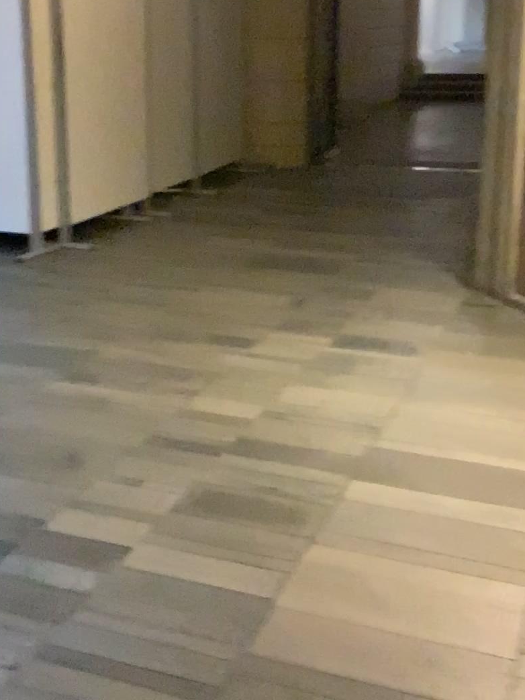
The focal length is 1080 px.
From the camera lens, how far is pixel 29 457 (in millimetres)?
3625

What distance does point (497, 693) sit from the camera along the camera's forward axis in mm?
2492

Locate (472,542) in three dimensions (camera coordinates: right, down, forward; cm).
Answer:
(59, 54, 314)

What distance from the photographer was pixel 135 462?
11.9 feet

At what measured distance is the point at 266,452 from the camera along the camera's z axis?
3.72 meters

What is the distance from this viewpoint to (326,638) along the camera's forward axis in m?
2.67

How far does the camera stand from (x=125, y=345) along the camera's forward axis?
4.75 m

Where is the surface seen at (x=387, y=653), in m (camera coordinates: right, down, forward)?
(0.29, 0.71, 2.62)

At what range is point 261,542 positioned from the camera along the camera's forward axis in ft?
10.2

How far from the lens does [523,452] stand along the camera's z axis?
376 centimetres

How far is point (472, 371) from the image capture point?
14.9 ft
